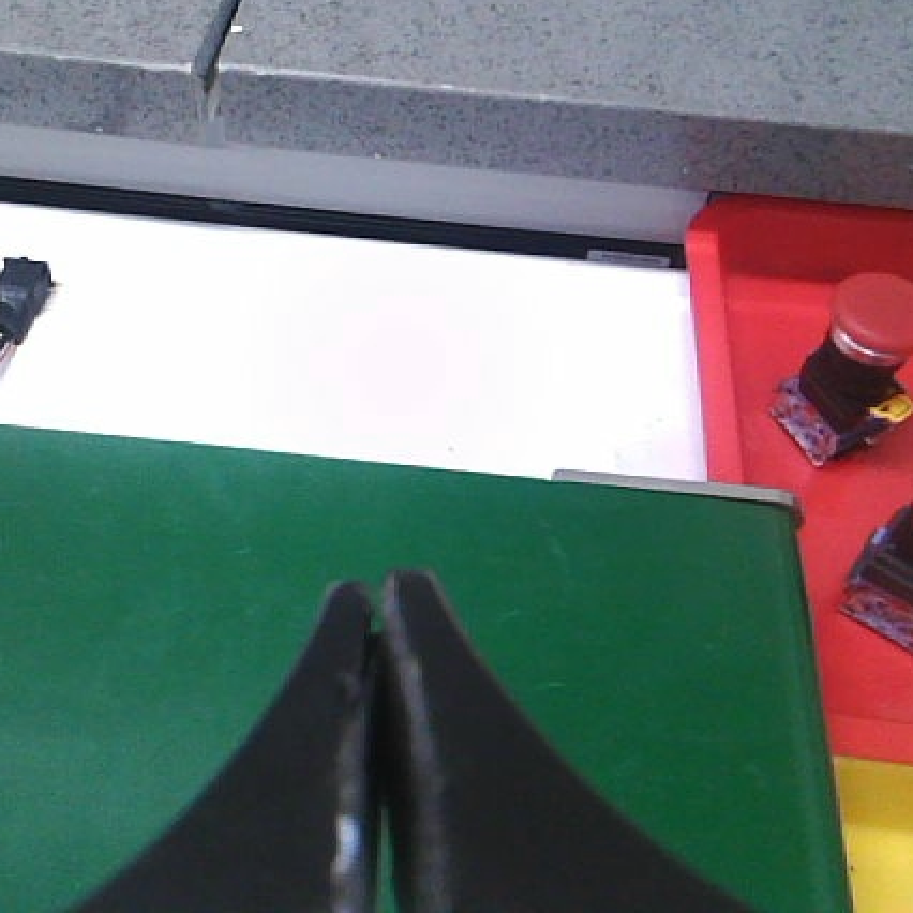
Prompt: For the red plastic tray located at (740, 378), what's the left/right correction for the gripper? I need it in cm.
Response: right: 15.3 centimetres

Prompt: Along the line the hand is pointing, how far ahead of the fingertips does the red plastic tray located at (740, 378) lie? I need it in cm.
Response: about 32.7 centimetres

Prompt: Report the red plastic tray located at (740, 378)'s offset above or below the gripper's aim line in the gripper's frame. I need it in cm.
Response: down: 9.0 centimetres

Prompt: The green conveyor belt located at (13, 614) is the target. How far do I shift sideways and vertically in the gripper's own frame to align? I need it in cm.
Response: left: 10.8 centimetres; down: 10.3 centimetres

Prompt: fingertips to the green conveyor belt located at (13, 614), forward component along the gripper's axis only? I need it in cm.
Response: about 16.6 centimetres

